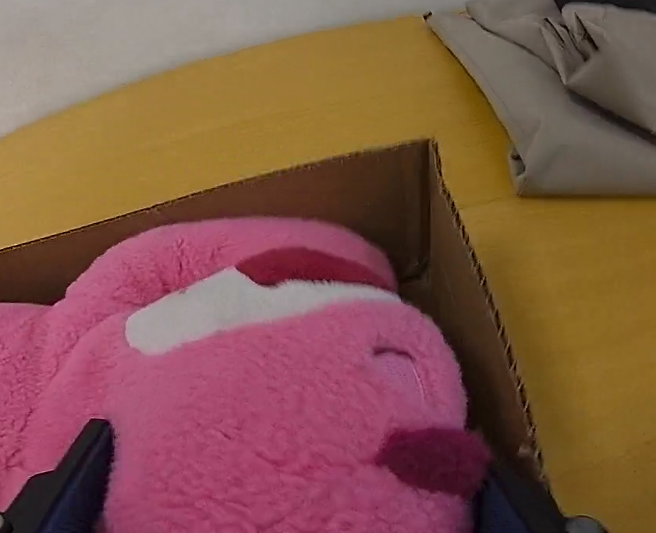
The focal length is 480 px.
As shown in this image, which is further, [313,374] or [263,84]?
[263,84]

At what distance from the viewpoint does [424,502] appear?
0.082m

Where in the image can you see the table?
(640,342)

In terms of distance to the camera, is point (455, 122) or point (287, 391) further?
point (455, 122)

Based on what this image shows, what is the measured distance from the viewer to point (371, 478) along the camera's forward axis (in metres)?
0.082

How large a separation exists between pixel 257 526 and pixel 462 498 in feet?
0.141

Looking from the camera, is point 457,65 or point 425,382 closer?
point 425,382

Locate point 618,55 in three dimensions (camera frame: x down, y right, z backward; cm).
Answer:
(-15.4, 21.4, -27.8)

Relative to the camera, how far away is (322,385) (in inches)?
3.71

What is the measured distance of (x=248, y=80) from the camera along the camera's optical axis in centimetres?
48.3

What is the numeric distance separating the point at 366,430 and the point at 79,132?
538mm

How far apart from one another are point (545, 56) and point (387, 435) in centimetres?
37.7

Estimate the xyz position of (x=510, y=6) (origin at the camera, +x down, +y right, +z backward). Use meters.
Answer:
(-0.287, 0.206, -0.448)

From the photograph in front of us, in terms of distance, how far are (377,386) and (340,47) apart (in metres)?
0.491

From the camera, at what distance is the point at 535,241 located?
0.860ft

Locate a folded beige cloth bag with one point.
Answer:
(632, 92)

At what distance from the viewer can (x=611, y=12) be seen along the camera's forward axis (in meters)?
0.358

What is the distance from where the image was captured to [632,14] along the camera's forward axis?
357 millimetres

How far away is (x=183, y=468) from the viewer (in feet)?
0.267
